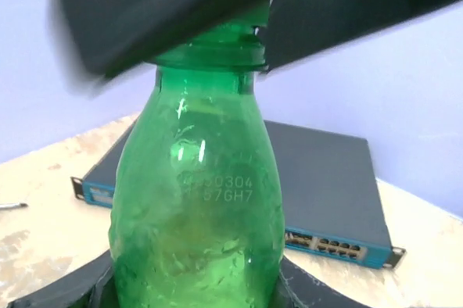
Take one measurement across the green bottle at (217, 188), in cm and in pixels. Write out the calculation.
Physical size ≈ 4.5 cm
Edge pixels: (114, 197), (279, 184)
Size in pixels = √((279 - 114)² + (197 - 184)²) = 166 px
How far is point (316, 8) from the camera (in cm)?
12.0
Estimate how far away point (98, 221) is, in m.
0.49
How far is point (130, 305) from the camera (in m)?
0.10
